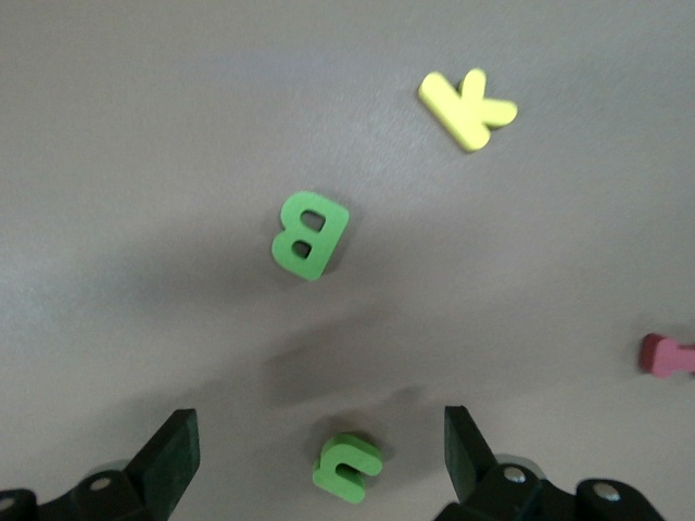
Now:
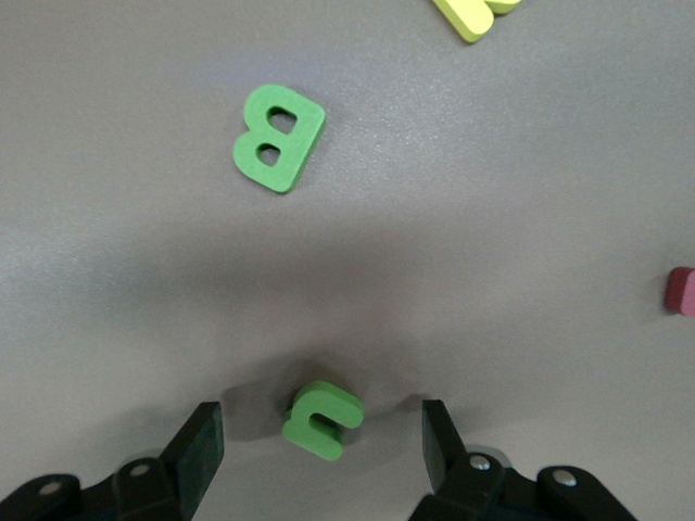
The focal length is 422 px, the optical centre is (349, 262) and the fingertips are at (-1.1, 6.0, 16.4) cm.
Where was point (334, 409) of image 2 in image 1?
[357, 460]
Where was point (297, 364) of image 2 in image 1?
[324, 419]
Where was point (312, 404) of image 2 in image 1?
[338, 455]
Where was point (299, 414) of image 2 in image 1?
[327, 463]
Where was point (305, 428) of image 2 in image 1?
[332, 475]
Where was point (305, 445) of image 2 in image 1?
[332, 490]
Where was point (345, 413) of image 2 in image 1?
[367, 462]
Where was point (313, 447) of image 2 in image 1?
[339, 492]
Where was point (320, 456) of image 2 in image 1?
[345, 499]
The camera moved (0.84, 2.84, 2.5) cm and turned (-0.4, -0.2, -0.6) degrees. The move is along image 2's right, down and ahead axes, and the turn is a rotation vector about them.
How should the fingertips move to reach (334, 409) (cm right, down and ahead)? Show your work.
In image 1: (357, 460)
Lens distortion: small
Corrected for the turn = (357, 460) rotated by (0.4, 0.2, 0.6) degrees = (356, 457)
Shift in y = 457 - 409 = 48 px
Pixels from centre = 457 - 262 = 195 px
Depth = (focal length * move down - pixels from centre * move ahead) / shift = (422 * 2.84 - 195 * 2.5) / 48 = (1198.48 - 487.5) / 48 = 710.98 / 48 = 14.8 cm
Right of the camera = (x - centre x) * depth / focal length = (334 - 349) * 14.8 / 422 = -0.5 cm
Down from the camera = (y - centre y) * depth / focal length = (409 - 262) * 14.8 / 422 = 5.2 cm
Offset = (right, down, depth) - fingertips = (-0.5, 5.2, 14.8) - (-1.1, 6.0, 16.4) = (0.6, -0.8, -1.6) cm
Between the fingers? yes
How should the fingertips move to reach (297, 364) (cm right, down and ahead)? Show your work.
In image 1: (324, 419)
Lens distortion: small
Corrected for the turn = (324, 419) rotated by (0.4, 0.2, 0.6) degrees = (324, 415)
Shift in y = 415 - 364 = 51 px
Pixels from centre = 415 - 262 = 153 px
Depth = (focal length * move down - pixels from centre * move ahead) / shift = (422 * 2.84 - 153 * 2.5) / 51 = (1198.48 - 382.5) / 51 = 815.98 / 51 = 16.0 cm
Right of the camera = (x - centre x) * depth / focal length = (297 - 349) * 16.0 / 422 = -2.0 cm
Down from the camera = (y - centre y) * depth / focal length = (364 - 262) * 16.0 / 422 = 3.9 cm
Offset = (right, down, depth) - fingertips = (-2.0, 3.9, 16.0) - (-1.1, 6.0, 16.4) = (-0.9, -2.1, -0.4) cm
Between the fingers? no
